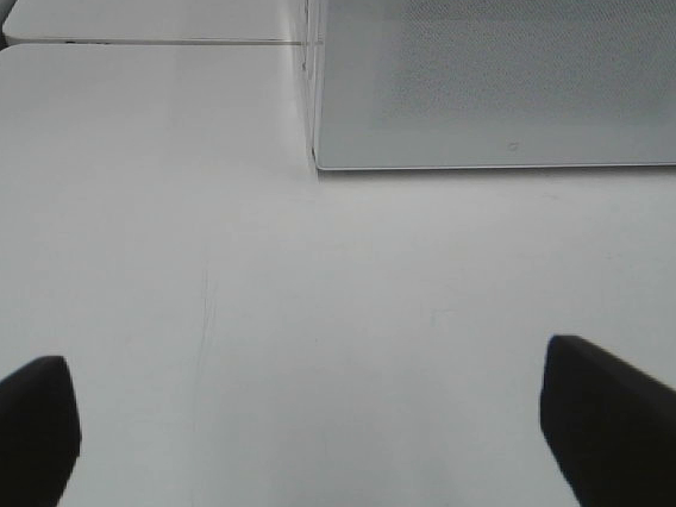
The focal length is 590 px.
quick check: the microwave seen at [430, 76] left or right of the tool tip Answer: right
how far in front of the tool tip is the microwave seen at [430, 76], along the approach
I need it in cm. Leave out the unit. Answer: 37.8
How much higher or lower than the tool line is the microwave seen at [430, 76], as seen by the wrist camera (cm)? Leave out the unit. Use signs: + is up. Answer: +3.1
